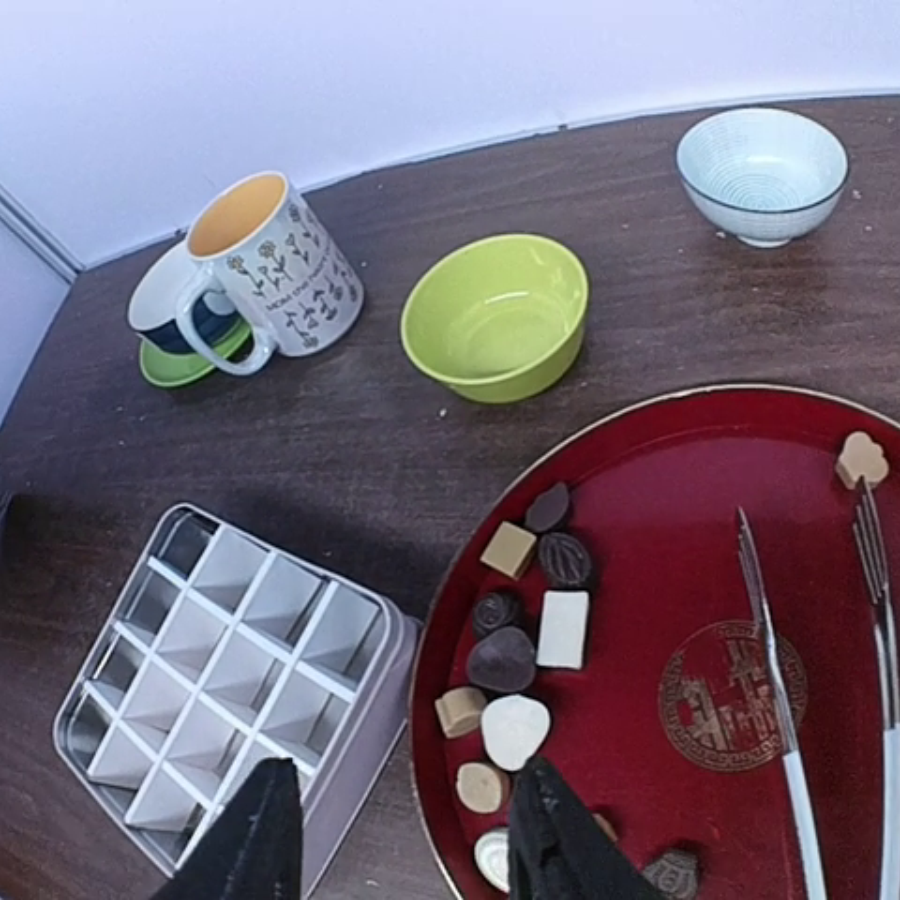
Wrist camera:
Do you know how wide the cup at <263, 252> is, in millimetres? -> 124 mm.
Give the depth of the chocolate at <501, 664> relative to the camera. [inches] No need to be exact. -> 11 in.
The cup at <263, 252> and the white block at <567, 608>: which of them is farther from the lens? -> The cup.
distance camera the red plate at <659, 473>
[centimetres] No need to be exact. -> 31 cm.
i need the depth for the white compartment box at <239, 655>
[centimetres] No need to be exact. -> 32 cm.
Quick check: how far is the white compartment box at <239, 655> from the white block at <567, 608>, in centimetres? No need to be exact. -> 17 cm.
